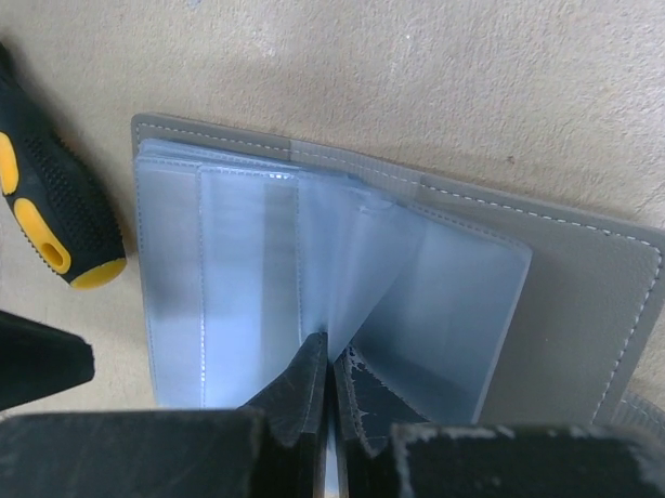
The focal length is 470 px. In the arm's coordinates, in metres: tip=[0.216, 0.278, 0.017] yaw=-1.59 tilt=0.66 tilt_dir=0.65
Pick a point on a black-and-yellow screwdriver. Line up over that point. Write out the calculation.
Black-and-yellow screwdriver: at (50, 186)
Spot straight below the gripper: (344, 337)
Error right in the picture: about -0.096 m
Error up in the picture: about 0.047 m
Picture right, in the arm's axes = (cos(yaw), sin(yaw)) = (cos(-1.59), sin(-1.59)) = (-0.019, -1.000)
Picture up, in the arm's axes = (-sin(yaw), cos(yaw)) = (1.000, -0.019)
Move = error right * picture right + error up * picture up = -0.096 * (-0.019, -1.000) + 0.047 * (1.000, -0.019) = (0.049, 0.095) m
New position = tip + move = (0.216, 0.278) + (0.049, 0.095) = (0.265, 0.373) m
Length of the move = sqrt(0.049^2 + 0.095^2) = 0.107 m
Lined up already (within 0.02 m)? 0.107 >= 0.02, so no
